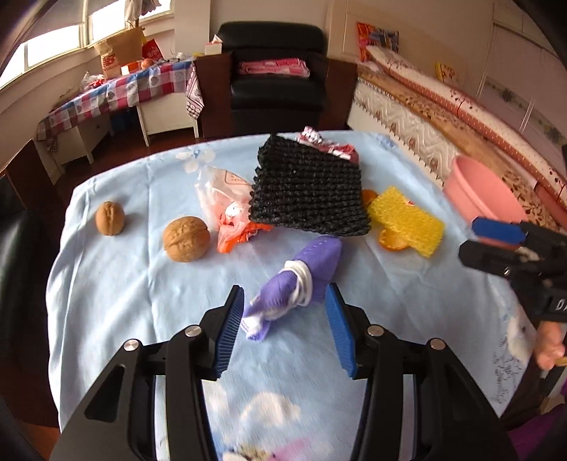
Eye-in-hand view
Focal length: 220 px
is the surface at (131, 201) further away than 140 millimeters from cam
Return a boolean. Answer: True
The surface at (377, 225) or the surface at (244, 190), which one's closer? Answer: The surface at (244, 190).
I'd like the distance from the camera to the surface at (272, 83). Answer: About 1024 millimeters.
